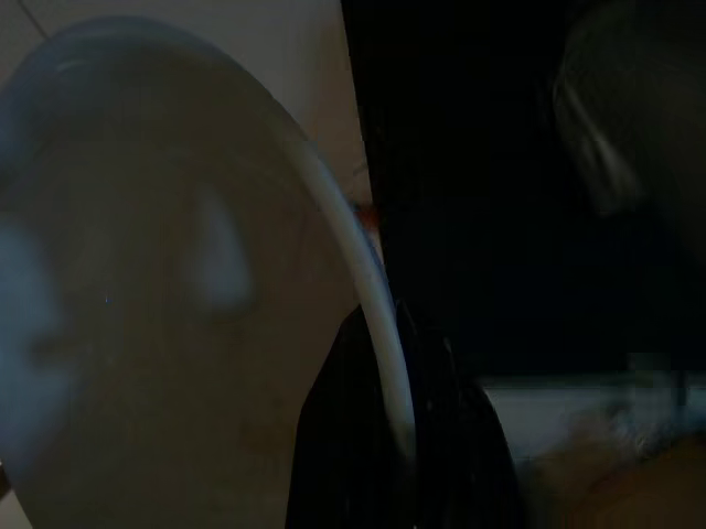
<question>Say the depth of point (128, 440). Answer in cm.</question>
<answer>14.6 cm.</answer>
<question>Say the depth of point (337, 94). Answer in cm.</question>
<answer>49.2 cm.</answer>
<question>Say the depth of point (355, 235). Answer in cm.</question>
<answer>7.3 cm.</answer>
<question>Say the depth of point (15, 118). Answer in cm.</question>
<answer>12.4 cm.</answer>
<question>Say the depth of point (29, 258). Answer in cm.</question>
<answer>14.9 cm.</answer>
